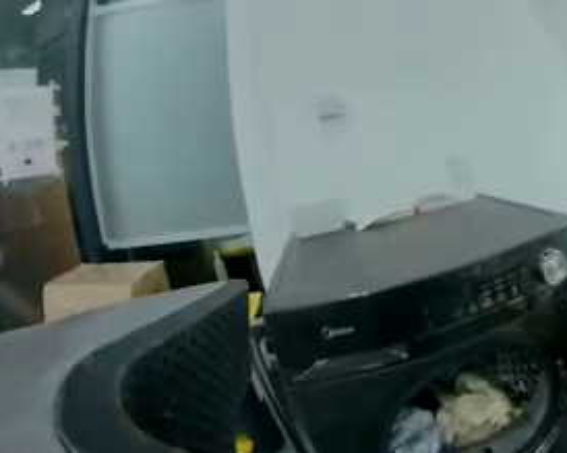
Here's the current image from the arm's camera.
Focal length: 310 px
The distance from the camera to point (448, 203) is 81 cm.
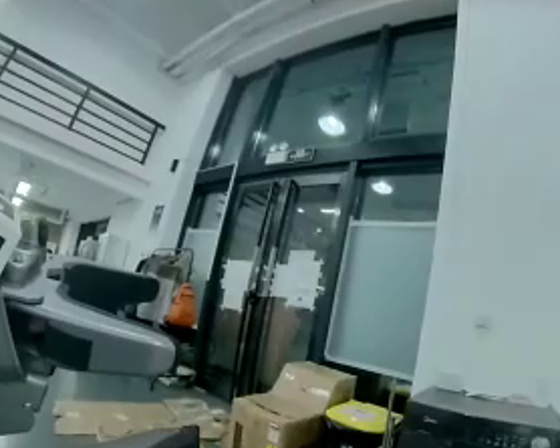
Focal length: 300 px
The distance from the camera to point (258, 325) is 297 cm.
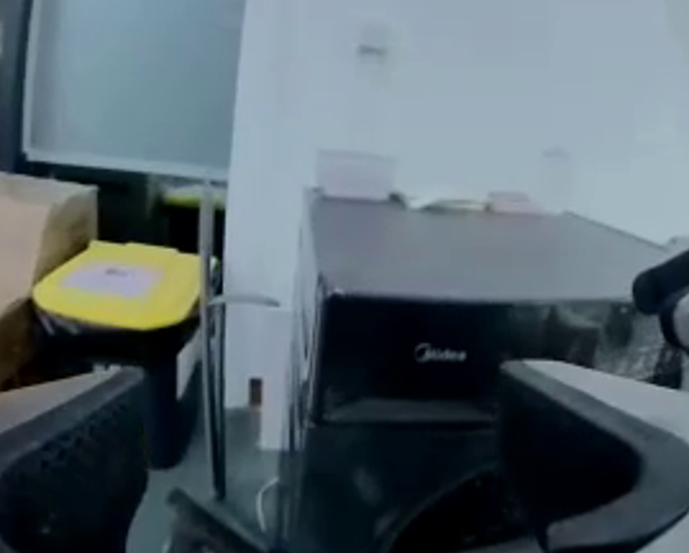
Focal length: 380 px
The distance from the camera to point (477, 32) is 96 cm.
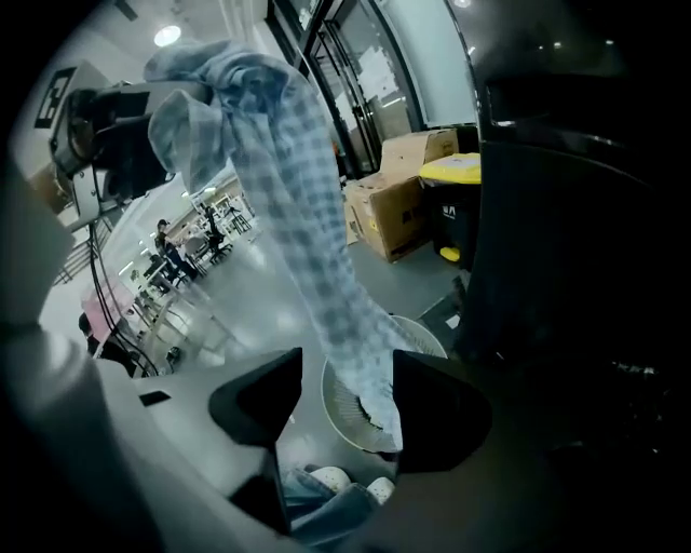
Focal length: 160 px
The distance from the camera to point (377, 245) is 110 cm.
